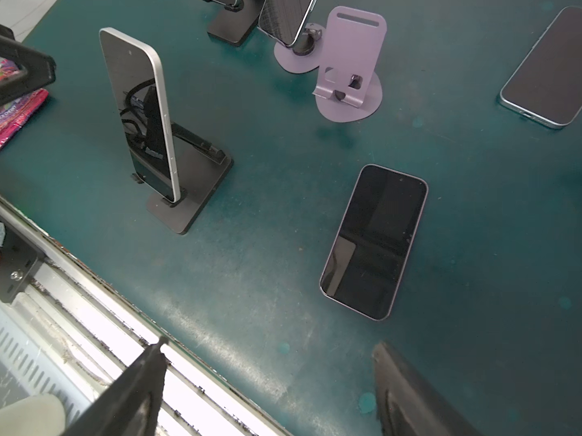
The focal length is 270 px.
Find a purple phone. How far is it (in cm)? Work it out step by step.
Location: (373, 241)
Endpoints: (351, 308), (398, 171)
Size in pixels = √((398 − 351)² + (308 − 171)²) = 145 px
Physical size ≈ 14.7 cm
Depth = focal length × physical size ÷ size in pixels = 270 × 14.7 ÷ 145 = 27.4 cm
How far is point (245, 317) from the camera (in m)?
0.294
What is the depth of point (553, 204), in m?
0.270
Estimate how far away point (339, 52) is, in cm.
28.6
